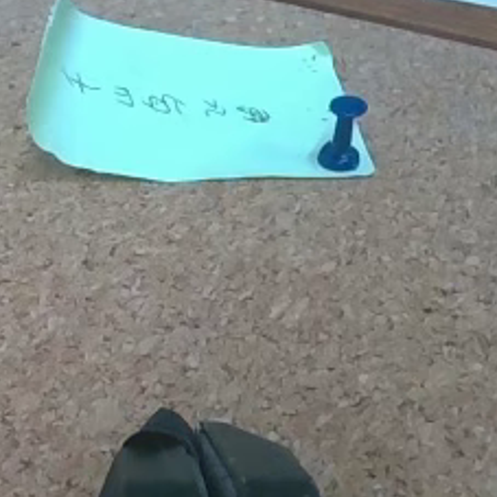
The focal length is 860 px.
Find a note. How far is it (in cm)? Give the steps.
Location: (180, 106)
Opposite edges: (41, 41), (372, 174)
Apparent size = sqrt((372 - 41)^2 + (174 - 41)^2) = 357 px
Physical size ≈ 8.2 cm
Distance = focal length * physical size / apparent size = 860 * 8.2 / 357 = 19.8 cm
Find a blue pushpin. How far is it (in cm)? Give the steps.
Location: (347, 132)
Opposite edges: (337, 172), (347, 94)
Apparent size = sqrt((347 - 337)^2 + (172 - 94)^2) = 79 px
Physical size ≈ 1.6 cm
Distance = focal length * physical size / apparent size = 860 * 1.6 / 79 = 17.4 cm
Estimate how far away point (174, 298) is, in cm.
15.0
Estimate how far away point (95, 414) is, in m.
0.131
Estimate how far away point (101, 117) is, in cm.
19.1
